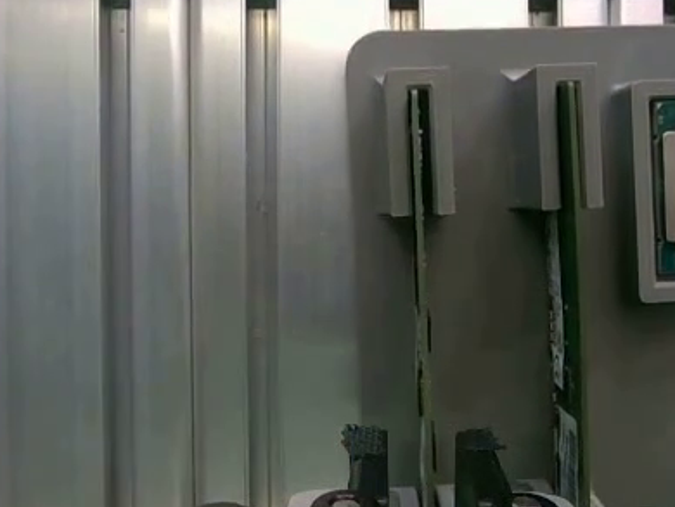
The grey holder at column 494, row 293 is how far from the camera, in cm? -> 18.4
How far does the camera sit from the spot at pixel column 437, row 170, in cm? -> 15.9
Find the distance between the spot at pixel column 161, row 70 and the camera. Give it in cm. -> 18.8
